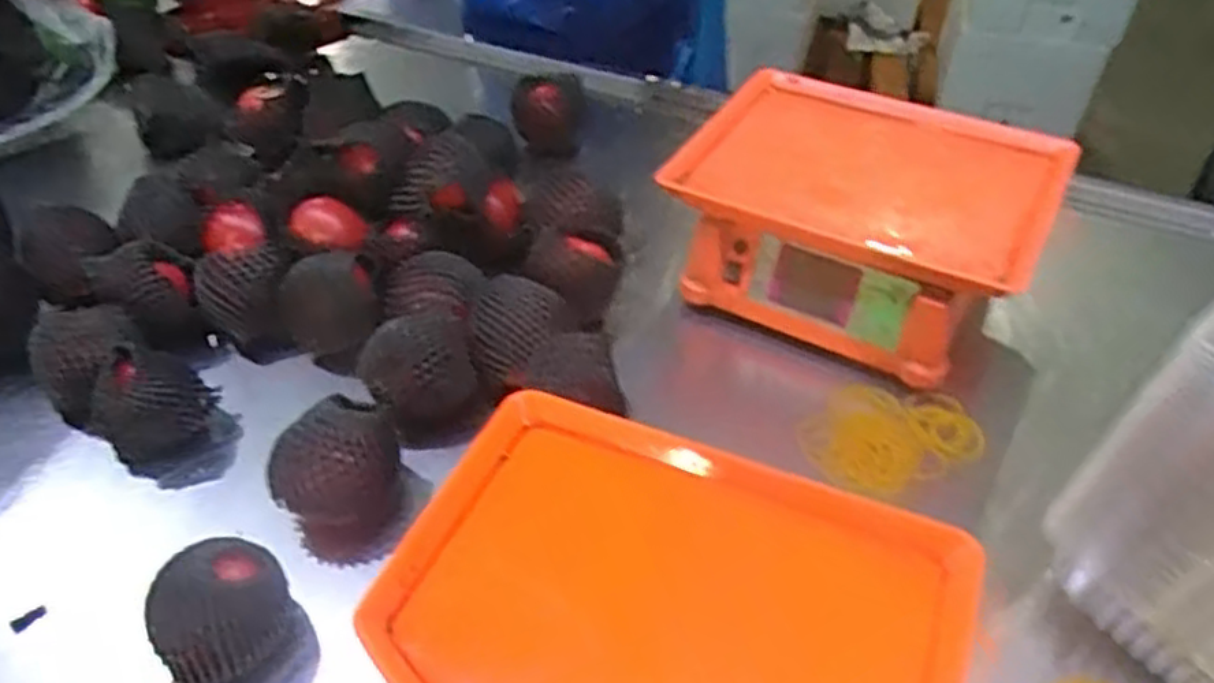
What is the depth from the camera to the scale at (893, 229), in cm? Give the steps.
Edges: (678, 149), (1029, 282)
Physical size across the view: about 34.0 cm
Apparent size = sqrt((1029 - 678)^2 + (282 - 149)^2) = 375 px
Focal length: about 910 px
Distance = focal length * physical size / apparent size = 910 * 34.0 / 375 = 82.5 cm
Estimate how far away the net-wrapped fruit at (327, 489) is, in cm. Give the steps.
Edges: (335, 393), (336, 564)
Physical size across the view: about 12.1 cm
Apparent size = sqrt((336 - 335)^2 + (564 - 393)^2) = 171 px
Distance = focal length * physical size / apparent size = 910 * 12.1 / 171 = 64.4 cm
